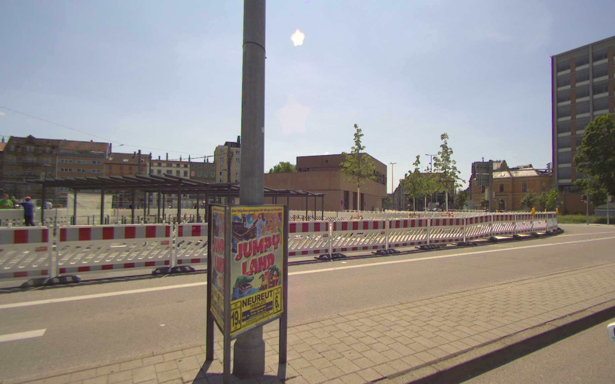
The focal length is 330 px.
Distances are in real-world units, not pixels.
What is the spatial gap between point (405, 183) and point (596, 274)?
21601 millimetres

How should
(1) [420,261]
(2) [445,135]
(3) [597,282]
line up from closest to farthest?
1. (3) [597,282]
2. (1) [420,261]
3. (2) [445,135]

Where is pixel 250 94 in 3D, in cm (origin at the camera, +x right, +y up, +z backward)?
(-44, 72, -251)

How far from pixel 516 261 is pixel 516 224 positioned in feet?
29.6

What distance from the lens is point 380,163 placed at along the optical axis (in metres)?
46.9

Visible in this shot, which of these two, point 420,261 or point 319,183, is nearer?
point 420,261

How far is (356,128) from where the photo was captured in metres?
18.3

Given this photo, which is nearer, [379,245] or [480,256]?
[480,256]

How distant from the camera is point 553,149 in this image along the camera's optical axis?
80099 mm

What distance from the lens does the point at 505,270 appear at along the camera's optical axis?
23.0 feet

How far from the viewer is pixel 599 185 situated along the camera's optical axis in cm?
5372

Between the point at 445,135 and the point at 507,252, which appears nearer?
the point at 507,252

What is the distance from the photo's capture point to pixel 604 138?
4972cm

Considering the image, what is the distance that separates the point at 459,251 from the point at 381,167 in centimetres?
3868

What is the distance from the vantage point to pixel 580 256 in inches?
355

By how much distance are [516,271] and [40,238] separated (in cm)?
959

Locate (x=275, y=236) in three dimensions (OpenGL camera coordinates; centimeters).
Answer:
(-25, -35, -265)

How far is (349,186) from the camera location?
33.3 metres

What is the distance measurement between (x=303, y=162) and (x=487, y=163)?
2052cm

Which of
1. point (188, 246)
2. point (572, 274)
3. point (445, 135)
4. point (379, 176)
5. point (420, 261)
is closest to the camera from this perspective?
point (572, 274)

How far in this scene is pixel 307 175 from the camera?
31372 mm

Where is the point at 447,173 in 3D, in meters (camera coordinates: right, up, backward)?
(8.49, 1.10, -19.87)

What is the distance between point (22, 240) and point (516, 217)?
18.3 metres
